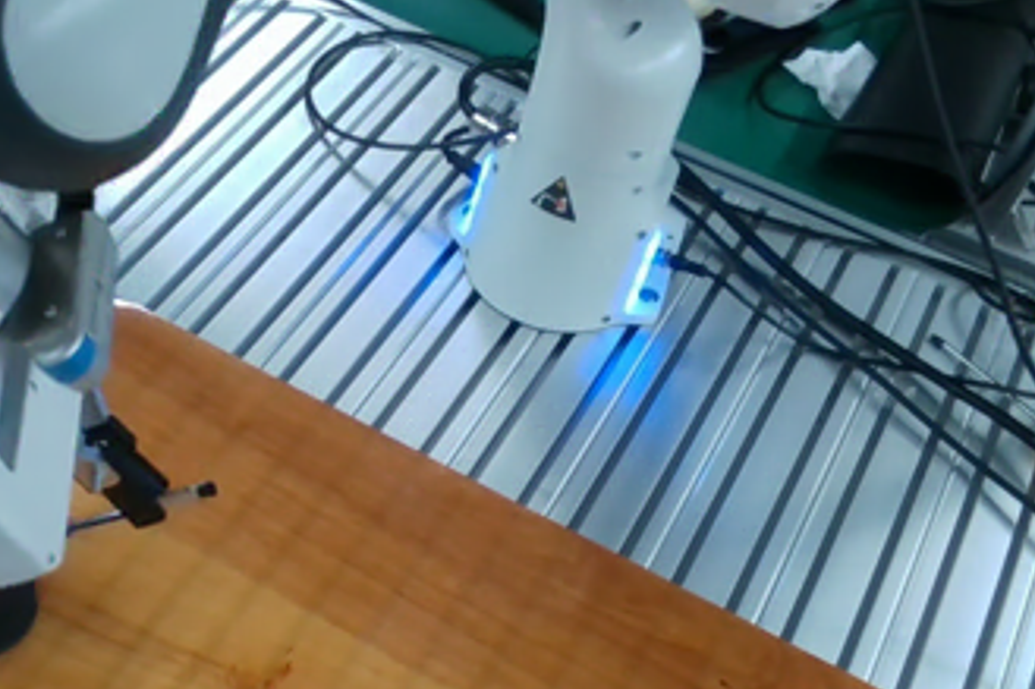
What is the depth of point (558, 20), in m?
0.958
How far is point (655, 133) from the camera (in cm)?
99.4
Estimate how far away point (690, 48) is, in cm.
96.7
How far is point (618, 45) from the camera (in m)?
0.948
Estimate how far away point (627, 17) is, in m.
0.950
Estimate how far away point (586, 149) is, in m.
1.001
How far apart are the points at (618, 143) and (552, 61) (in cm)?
7.3
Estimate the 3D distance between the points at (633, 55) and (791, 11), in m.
0.124
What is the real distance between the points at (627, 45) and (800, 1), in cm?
13.3
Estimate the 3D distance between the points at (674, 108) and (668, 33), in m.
0.052
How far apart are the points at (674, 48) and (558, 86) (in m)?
0.081
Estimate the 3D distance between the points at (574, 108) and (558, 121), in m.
0.019
